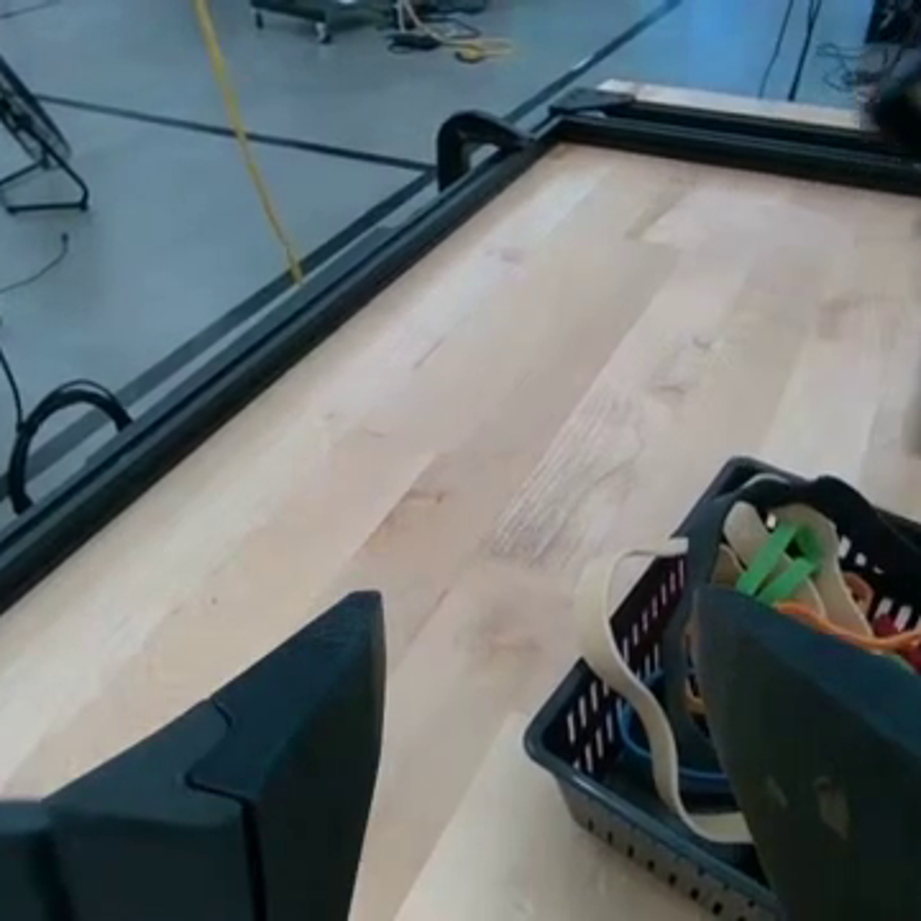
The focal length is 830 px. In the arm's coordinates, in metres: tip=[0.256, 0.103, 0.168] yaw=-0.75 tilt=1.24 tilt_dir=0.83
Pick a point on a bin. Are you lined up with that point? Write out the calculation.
Bin: at (620, 825)
Going straight down, the gripper lands: below the image
Offset right in the image ~ 0.033 m
Offset up in the image ~ 0.045 m
Image right, in the arm's axes = (cos(yaw), sin(yaw)) = (cos(-0.75), sin(-0.75)) = (0.732, -0.682)
Image up, in the arm's axes = (-sin(yaw), cos(yaw)) = (0.682, 0.732)
Move = offset right * image right + offset up * image up = 0.033 * (0.732, -0.682) + 0.045 * (0.682, 0.732) = (0.055, 0.010) m
Goal = tip + move = (0.256, 0.103) + (0.055, 0.010) = (0.311, 0.113) m
Distance to move = sqrt(0.055**2 + 0.010**2) = 0.056 m
Lined up (within 0.02 m)? 0.056 >= 0.02, so no
